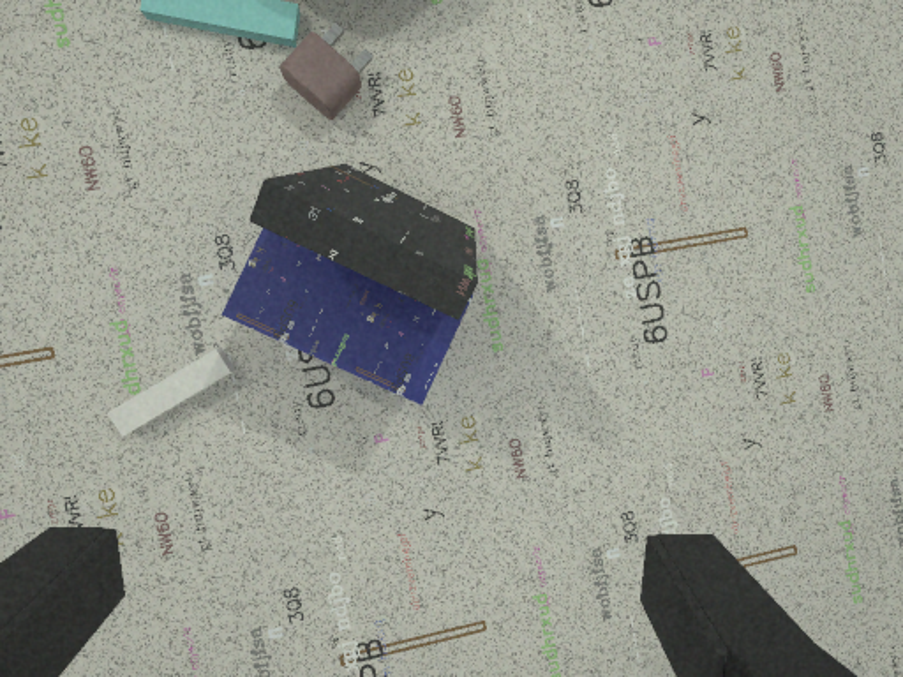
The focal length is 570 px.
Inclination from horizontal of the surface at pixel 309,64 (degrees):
0
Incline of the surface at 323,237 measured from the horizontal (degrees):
20
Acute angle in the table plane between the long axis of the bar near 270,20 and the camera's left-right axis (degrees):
8
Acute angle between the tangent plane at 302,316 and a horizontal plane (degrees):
0
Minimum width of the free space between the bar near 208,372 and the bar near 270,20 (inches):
7
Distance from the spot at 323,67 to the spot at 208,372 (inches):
7
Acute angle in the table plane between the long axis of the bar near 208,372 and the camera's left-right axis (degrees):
31
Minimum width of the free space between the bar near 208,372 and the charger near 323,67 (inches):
6
